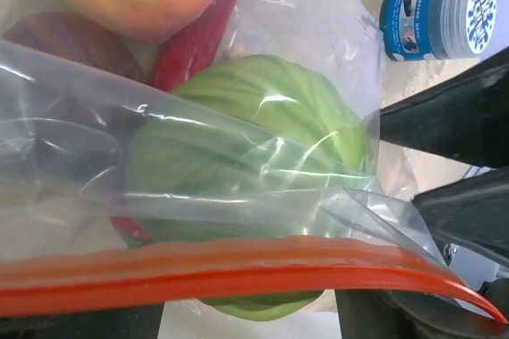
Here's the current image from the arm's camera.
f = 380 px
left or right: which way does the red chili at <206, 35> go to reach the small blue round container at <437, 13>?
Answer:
Right
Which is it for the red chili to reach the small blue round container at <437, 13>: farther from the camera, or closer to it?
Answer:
Farther
